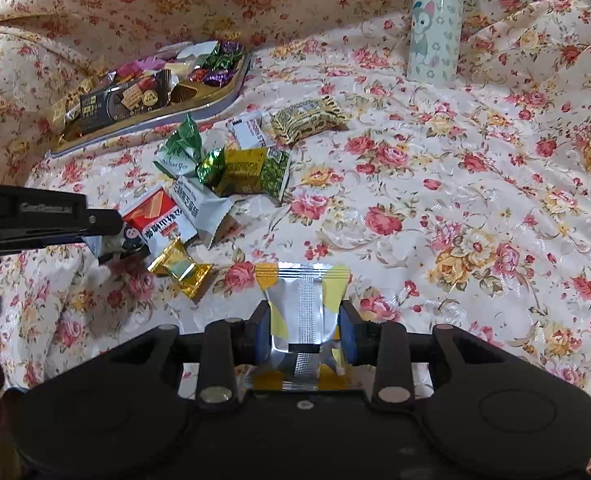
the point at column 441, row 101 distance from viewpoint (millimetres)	289
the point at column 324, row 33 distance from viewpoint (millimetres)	382
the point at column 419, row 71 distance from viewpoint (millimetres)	311
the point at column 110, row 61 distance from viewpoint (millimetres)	404
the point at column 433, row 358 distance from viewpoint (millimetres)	79
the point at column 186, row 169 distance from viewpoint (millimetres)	262
